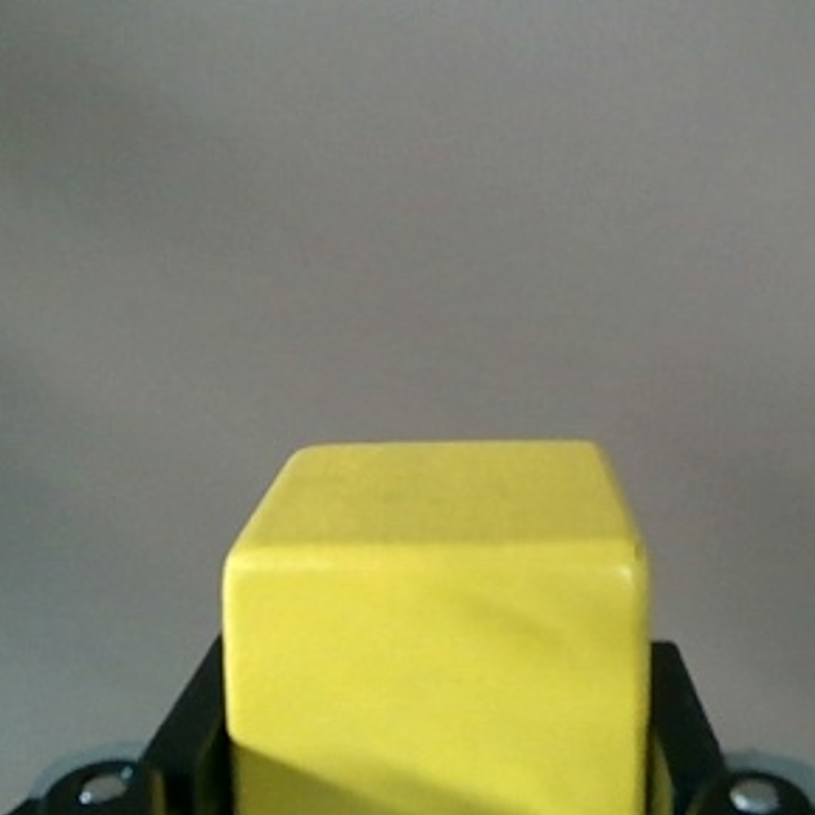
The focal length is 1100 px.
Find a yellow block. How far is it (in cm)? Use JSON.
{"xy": [430, 599], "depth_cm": 12.6}
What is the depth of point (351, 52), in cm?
47.6
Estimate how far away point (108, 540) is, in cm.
55.1
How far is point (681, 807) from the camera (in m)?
0.122
